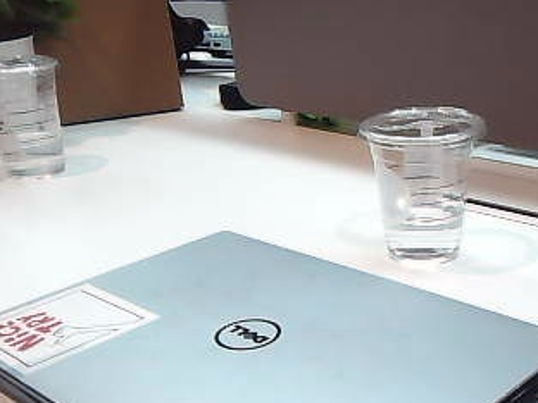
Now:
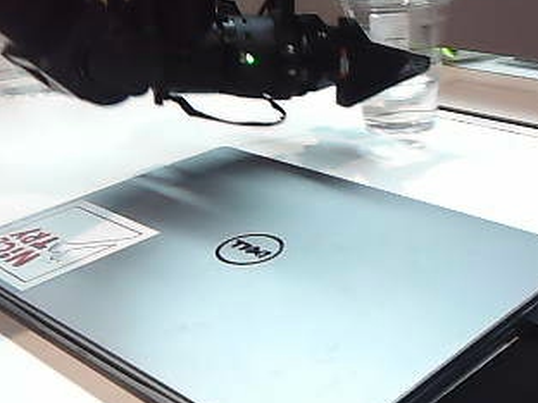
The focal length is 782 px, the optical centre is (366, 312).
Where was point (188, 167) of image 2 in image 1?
[189, 252]
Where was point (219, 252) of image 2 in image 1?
[218, 337]
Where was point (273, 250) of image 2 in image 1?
[270, 335]
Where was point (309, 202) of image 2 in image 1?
[307, 287]
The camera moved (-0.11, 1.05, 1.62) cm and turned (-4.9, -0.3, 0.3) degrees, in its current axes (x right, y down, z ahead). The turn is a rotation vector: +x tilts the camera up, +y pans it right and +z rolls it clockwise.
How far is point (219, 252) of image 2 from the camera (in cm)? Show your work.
In image 1: (218, 337)
Lens distortion: small
Without the rotation = (218, 337) rotated by (4.9, 0.3, -0.3) degrees = (222, 271)
Disparity in y = 271 - 252 = 19 px
Pixels from centre = 271 - 312 = -41 px
Depth = (focal length × move down - pixels from centre × move ahead) / disparity = (782 × 1.05 - (-41) × 1.62) / 19 = (821.1 - (-66.42)) / 19 = 887.52 / 19 = 46.7 cm
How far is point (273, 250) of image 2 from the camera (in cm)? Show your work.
In image 1: (270, 335)
Lens distortion: small
Without the rotation = (270, 335) rotated by (4.9, 0.3, -0.3) degrees = (274, 269)
Disparity in y = 269 - 250 = 19 px
Pixels from centre = 269 - 312 = -43 px
Depth = (focal length × move down - pixels from centre × move ahead) / disparity = (782 × 1.05 - (-43) × 1.62) / 19 = (821.1 - (-69.66)) / 19 = 890.76 / 19 = 46.9 cm
